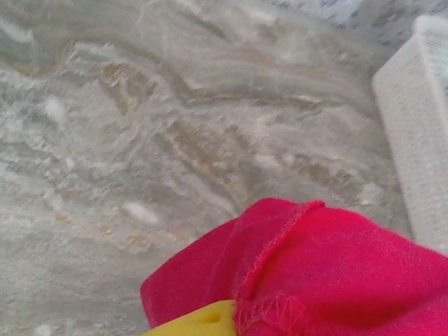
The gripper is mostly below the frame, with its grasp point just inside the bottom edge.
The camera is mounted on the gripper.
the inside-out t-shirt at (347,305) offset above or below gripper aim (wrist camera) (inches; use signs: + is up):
0.6
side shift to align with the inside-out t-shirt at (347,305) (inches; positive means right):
0.8
